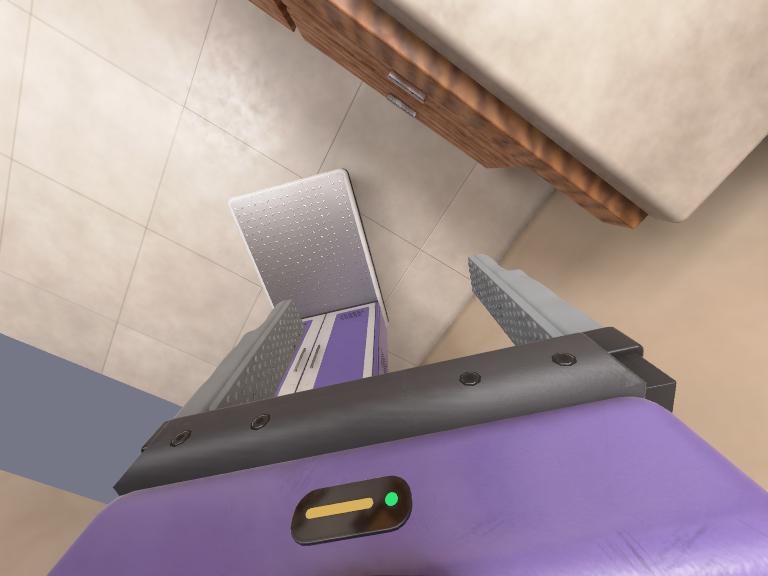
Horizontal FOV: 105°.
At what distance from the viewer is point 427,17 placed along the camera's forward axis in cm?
40.5

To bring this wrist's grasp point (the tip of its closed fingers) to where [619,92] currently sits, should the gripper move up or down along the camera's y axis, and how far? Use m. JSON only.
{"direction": "up", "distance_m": 0.296}

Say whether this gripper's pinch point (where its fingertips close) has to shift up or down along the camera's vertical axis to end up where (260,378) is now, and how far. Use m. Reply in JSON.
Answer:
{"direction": "down", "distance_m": 0.035}

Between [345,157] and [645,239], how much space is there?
112.8 centimetres

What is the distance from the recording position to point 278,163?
4.343ft

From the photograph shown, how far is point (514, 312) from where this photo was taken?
0.384 ft

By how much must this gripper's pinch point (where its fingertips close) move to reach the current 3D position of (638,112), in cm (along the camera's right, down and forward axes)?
(38.9, -27.2, 26.1)

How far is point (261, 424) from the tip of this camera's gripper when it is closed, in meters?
0.123

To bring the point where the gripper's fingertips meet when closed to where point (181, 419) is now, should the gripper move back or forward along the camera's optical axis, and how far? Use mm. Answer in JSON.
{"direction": "back", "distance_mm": 107}

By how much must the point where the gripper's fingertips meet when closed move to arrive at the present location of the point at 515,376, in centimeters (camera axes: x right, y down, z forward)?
(2.9, 1.5, -12.2)

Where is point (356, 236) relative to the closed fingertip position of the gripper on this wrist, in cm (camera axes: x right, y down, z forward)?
(-11.7, -22.5, 107.0)

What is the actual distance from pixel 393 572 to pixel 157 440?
6.8cm

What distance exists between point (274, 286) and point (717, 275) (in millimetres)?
1409

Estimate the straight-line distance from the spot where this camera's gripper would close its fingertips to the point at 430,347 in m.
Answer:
1.557

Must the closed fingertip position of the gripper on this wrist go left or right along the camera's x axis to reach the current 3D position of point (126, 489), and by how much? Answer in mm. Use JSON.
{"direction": "left", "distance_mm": 55}

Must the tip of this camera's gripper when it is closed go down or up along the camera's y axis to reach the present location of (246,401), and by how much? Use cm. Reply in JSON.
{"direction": "down", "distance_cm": 4.0}

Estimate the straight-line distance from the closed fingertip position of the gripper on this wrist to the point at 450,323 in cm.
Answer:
149.9

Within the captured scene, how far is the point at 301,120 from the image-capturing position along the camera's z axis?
126.2 cm

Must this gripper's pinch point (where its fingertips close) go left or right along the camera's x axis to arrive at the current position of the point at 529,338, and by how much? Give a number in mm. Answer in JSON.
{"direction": "right", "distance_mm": 54}

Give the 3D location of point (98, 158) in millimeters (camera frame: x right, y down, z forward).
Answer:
(-1278, -580, 1312)
